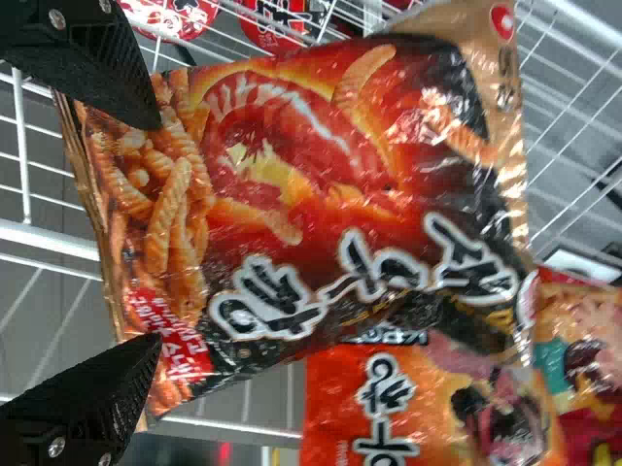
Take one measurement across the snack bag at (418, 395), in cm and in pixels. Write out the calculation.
True size ≈ 13.4 cm
Edges: (307, 395), (548, 395)
Size in pixels = 548 − 307 = 241 px
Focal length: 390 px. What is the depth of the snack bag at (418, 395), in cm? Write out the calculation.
Distance from the camera = focal length × true size / size in pixels = 390 × 13.4 / 241 = 21.7 cm
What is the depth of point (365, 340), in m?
0.220
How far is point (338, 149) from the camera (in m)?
0.138
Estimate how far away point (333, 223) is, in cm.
14.1
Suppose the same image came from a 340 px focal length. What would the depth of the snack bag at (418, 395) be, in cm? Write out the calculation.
Distance from the camera = focal length × true size / size in pixels = 340 × 13.4 / 241 = 18.9 cm
